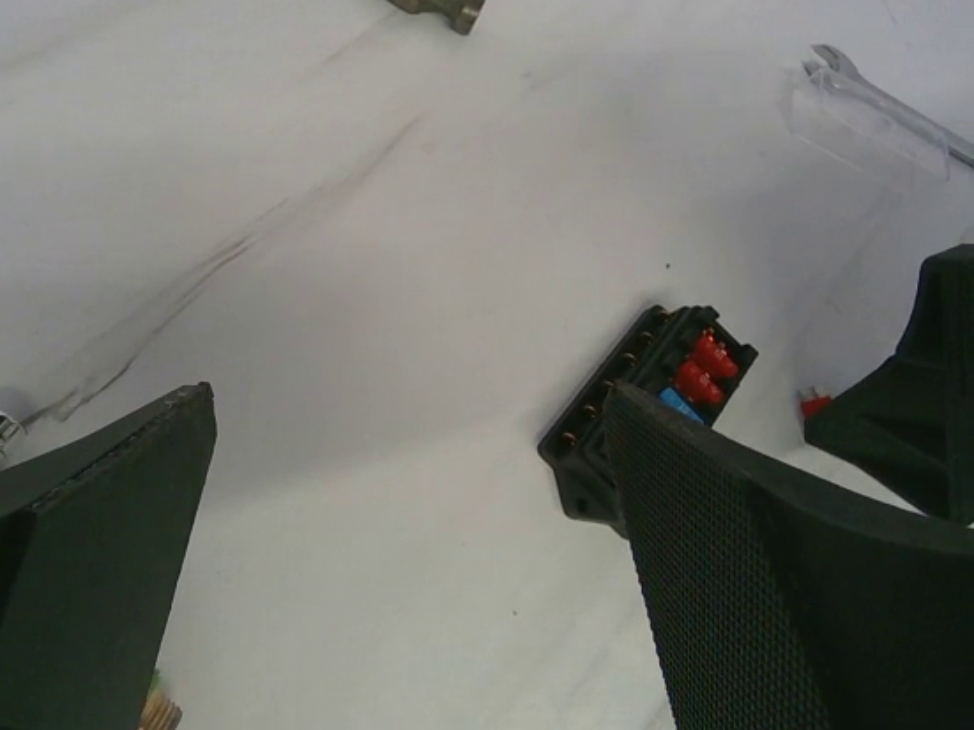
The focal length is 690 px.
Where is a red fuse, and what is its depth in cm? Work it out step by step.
Position in the image: (693, 380)
Edge pixels: (679, 368), (714, 403)
Size in pixels = sqrt((714 - 679)**2 + (403 - 368)**2) = 49 px
True size ~ 1.9 cm
Depth = focal length * true size / size in pixels = 690 * 1.9 / 49 = 26.8 cm
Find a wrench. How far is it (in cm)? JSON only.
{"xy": [838, 62], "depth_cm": 42.9}
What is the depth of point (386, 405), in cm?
26.6
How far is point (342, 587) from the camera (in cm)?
23.8
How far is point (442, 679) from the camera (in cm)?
23.7
